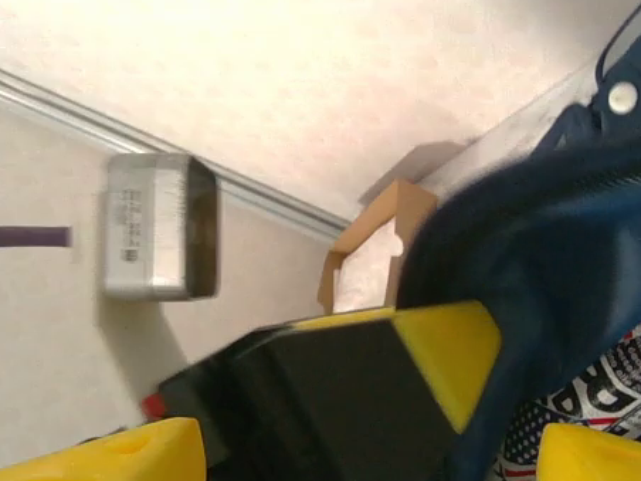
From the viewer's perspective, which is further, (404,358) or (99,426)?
(99,426)

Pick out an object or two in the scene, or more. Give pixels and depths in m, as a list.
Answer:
- cardboard box (393, 205): 0.726 m

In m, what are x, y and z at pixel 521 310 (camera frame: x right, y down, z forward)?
(0.066, 0.023, 0.178)

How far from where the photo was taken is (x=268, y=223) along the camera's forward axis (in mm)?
947

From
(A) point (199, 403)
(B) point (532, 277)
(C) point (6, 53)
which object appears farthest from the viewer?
(C) point (6, 53)

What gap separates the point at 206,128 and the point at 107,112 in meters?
0.157

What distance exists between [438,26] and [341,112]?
0.639 feet

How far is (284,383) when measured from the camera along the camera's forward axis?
150 mm

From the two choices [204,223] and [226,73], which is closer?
[204,223]

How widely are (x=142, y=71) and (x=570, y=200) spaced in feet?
2.205

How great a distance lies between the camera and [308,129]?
74.3 cm

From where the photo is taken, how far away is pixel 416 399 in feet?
0.493

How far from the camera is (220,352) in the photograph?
15.6 cm

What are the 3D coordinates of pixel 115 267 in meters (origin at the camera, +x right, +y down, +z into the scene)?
(-0.057, 0.008, 0.162)

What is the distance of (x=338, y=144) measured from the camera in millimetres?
755

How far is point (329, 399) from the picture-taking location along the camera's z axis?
0.148m

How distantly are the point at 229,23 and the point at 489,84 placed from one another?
0.281 m

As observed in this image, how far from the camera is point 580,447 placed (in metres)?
0.076
